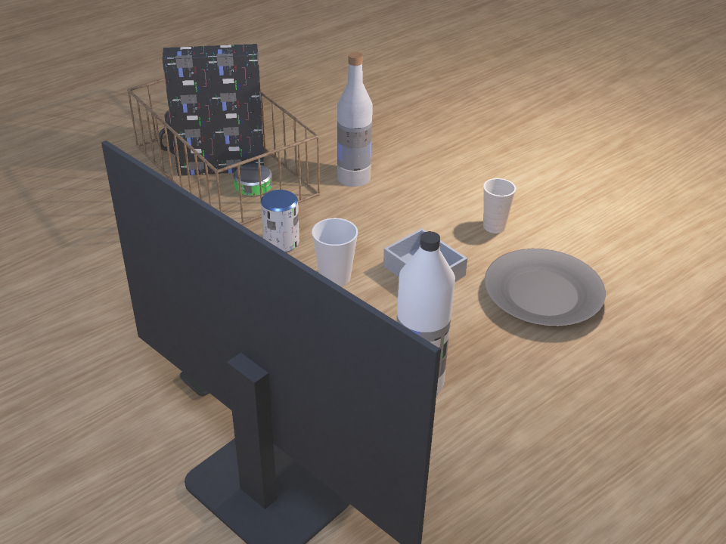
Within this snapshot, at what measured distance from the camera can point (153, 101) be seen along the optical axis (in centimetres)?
231.6

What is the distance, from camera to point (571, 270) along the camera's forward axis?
1795mm

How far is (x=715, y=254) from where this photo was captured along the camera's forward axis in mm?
1864

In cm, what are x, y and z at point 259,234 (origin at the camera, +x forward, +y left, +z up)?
(188.8, 21.5, 7.8)

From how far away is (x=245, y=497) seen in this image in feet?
4.471

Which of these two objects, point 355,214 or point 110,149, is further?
point 355,214

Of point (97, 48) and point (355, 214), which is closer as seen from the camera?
point (355, 214)

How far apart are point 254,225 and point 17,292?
48.7 cm

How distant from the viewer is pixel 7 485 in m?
1.384

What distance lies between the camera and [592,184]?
205.6cm

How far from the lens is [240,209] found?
1.887 m

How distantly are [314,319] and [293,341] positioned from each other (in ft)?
0.234

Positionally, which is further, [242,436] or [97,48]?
[97,48]

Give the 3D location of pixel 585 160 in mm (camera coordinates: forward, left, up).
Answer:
(2135, -525, 263)

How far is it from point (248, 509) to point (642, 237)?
3.386 feet

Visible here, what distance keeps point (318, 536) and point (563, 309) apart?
671 millimetres

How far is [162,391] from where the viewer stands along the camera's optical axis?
1.540 meters
